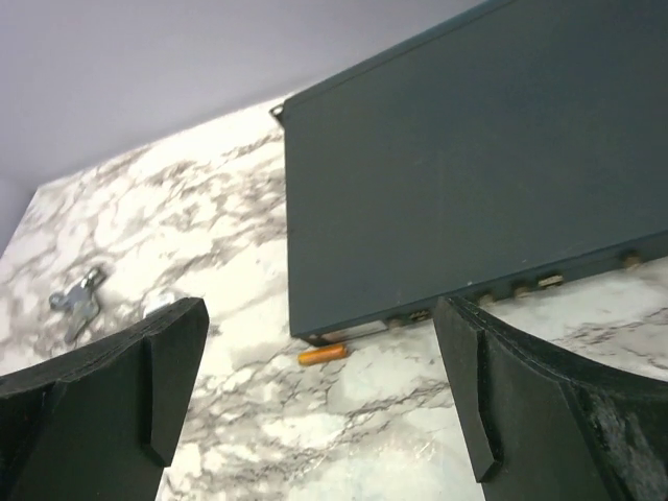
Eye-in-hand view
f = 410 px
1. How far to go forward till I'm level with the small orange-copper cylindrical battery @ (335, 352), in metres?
The small orange-copper cylindrical battery @ (335, 352): 0.073 metres.
